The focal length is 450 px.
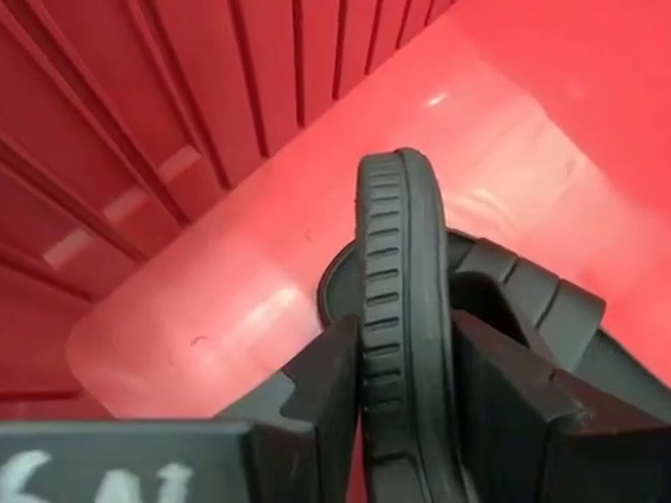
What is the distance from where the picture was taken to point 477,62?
0.294 m

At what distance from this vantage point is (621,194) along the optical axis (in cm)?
27.9

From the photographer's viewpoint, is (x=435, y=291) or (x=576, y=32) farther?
(x=576, y=32)

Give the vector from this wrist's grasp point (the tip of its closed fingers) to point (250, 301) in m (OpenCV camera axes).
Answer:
(-0.062, 0.006, 0.137)

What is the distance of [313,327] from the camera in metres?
0.243

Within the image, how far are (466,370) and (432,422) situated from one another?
0.012 m

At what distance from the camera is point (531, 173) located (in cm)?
27.8

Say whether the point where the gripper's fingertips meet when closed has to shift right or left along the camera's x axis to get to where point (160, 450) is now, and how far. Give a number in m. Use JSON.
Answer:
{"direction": "left", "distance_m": 0.031}

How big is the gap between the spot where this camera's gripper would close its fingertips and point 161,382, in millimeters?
170

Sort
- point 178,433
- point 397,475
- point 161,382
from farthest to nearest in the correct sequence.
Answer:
point 161,382 > point 397,475 > point 178,433

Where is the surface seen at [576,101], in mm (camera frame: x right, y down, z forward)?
(163, -102, 294)

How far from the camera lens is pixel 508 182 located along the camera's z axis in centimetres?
27.5

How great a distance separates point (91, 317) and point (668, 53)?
411 mm

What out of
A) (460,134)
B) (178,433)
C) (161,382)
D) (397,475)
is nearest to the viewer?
(178,433)

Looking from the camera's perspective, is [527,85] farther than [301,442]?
Yes

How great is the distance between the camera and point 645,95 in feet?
0.977

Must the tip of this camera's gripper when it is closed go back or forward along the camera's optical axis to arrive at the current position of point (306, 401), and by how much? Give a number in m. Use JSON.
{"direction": "back", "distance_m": 0.044}

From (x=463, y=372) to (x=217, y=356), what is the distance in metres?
0.174

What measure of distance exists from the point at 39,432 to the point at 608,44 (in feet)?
1.251

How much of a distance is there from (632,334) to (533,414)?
24.5cm

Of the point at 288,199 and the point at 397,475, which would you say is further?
the point at 288,199

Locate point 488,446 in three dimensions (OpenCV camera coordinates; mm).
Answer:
(27, 34, 77)

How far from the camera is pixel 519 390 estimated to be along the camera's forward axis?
2.56 inches

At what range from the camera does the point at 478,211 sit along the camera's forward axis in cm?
26.7

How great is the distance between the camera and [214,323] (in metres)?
0.242

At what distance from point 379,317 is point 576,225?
231 mm

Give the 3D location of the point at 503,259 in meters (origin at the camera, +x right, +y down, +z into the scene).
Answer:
(0.082, 0.004, 0.215)
